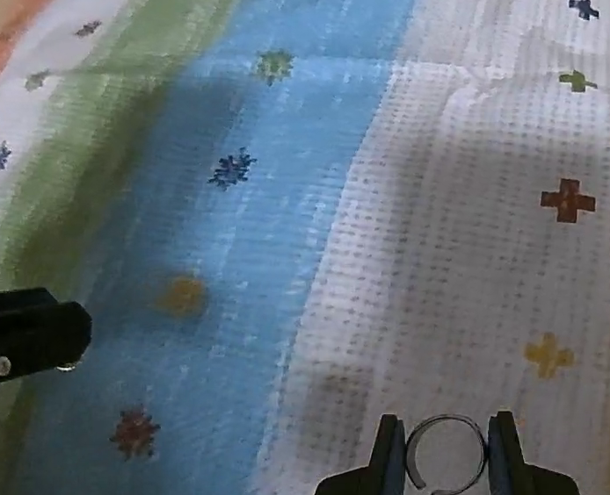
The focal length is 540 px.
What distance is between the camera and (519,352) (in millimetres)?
161

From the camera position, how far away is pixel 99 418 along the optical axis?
7.95 inches

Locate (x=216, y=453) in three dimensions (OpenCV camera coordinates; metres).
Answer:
(-0.034, 0.070, 0.181)

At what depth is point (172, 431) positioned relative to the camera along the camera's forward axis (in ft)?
0.624

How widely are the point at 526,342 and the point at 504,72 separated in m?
0.123

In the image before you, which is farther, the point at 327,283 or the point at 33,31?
the point at 33,31

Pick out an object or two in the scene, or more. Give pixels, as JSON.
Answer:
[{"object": "thin dark ring", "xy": [446, 457]}]

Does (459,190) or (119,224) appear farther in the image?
(119,224)

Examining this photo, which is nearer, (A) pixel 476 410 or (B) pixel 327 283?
(A) pixel 476 410

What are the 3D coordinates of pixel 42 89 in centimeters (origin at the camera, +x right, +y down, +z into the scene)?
(-18.5, -10.8, 32.9)

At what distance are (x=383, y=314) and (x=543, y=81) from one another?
12.3 centimetres

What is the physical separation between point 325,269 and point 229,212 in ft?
0.177

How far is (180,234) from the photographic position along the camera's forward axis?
23.1 cm

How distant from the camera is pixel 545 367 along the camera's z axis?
0.156 meters

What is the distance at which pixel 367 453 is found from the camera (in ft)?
0.532

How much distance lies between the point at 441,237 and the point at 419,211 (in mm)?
14

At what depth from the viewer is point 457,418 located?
15.7 cm

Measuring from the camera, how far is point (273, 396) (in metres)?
0.183
